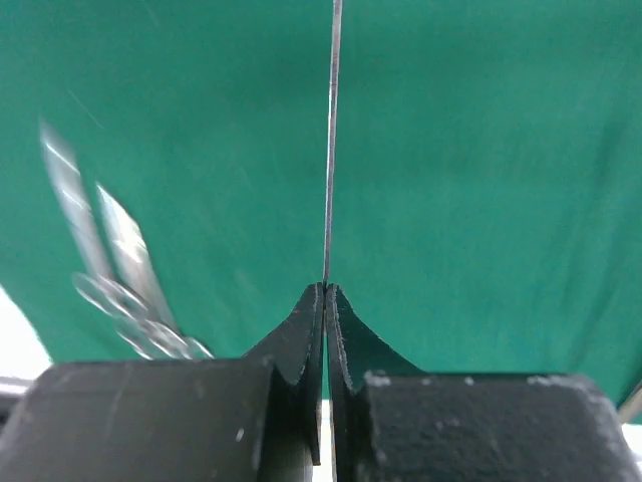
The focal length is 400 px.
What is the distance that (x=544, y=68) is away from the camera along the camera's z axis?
6.61 inches

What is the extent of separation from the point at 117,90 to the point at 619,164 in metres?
0.25

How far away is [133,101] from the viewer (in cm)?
21.0

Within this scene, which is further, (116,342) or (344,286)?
(116,342)

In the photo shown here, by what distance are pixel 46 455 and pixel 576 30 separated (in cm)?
20.6

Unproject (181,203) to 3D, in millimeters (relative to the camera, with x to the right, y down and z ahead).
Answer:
(-90, -27, 239)

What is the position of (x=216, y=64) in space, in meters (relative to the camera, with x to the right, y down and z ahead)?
(-0.055, -0.089, 0.192)

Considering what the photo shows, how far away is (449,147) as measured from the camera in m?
0.19

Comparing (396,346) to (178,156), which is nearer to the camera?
(178,156)

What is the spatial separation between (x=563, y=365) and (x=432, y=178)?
150mm

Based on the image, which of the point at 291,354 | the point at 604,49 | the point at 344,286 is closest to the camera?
the point at 291,354

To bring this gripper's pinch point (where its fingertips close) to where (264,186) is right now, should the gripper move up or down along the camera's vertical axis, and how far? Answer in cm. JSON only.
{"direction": "up", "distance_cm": 5.2}

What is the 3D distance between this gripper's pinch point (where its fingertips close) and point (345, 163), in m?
0.09

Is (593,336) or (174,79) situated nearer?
(174,79)

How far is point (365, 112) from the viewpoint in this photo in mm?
192

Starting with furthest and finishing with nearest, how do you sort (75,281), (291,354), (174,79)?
(75,281), (174,79), (291,354)

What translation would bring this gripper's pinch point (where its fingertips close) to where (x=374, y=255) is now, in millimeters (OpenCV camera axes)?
(28, -13, 83)

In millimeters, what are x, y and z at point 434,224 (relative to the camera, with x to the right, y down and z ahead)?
(58, -12, 215)

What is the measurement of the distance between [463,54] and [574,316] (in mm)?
160

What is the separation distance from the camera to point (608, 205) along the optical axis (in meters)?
0.19

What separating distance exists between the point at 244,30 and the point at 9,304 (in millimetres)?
306

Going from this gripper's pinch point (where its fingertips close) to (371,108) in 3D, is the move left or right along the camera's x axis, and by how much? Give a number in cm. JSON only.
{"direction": "right", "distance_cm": 2.2}

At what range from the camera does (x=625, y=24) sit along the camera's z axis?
6.10 inches

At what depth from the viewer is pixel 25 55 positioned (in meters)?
0.21

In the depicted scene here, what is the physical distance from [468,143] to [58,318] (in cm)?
33.5

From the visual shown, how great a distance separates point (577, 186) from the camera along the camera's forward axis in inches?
7.49

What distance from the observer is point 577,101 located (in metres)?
0.17
